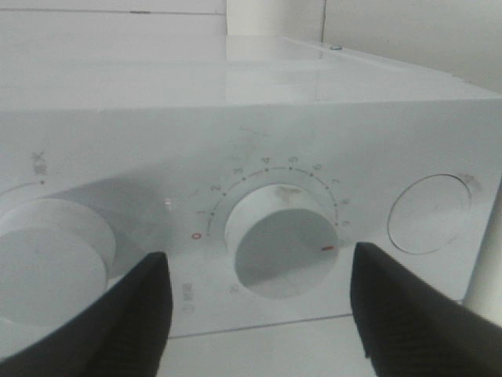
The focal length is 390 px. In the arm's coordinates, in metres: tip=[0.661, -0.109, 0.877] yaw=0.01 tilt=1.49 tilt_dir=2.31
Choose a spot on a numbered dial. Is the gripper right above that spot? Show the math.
Numbered dial: pixel (278, 239)
Going straight down, the gripper lands at: (251, 276)
Gap right in the picture ≈ 0.003 m
Gap up in the picture ≈ 0.011 m
Picture right, in the arm's axes = (cos(yaw), sin(yaw)) = (cos(0.01), sin(0.01)) = (1.000, 0.010)
Picture up, in the arm's axes = (-sin(yaw), cos(yaw)) = (-0.010, 1.000)
Move = gap right × picture right + gap up × picture up = 0.003 × (1.000, 0.010) + 0.011 × (-0.010, 1.000) = (0.003, 0.011) m
Target = tip + move = (0.661, -0.109) + (0.003, 0.011) = (0.664, -0.098) m
Distance to move = √(0.003² + 0.011²) = 0.011 m
Lined up (within 0.02 m)? 0.011 < 0.02, so yes
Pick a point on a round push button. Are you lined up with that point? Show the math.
Round push button: pixel (429, 214)
Going straight down, the gripper lands at: (251, 276)
Gap right in the picture ≈ -0.010 m (measured parallel to the ground, though from here the point appears right of the landing spot)
Gap up in the picture ≈ 0.028 m
Picture right, in the arm's axes = (cos(yaw), sin(yaw)) = (cos(0.01), sin(0.01)) = (1.000, 0.010)
Picture up, in the arm's axes = (-sin(yaw), cos(yaw)) = (-0.010, 1.000)
Move = gap right × picture right + gap up × picture up = -0.010 × (1.000, 0.010) + 0.028 × (-0.010, 1.000) = (-0.010, 0.028) m
Target = tip + move = (0.661, -0.109) + (-0.010, 0.028) = (0.651, -0.081) m
Distance to move = √((-0.010)² + 0.028²) = 0.030 m
Lined up (within 0.02 m)? 0.030 ≥ 0.02, so no
